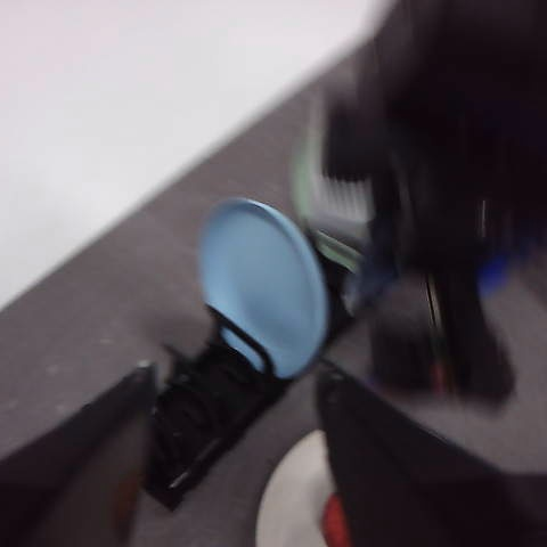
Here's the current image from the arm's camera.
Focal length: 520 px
[request] Which way must you shift to be aligned with the blue plate at pixel (262, 286): left or right? Answer in JSON.
[reply] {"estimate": "right"}
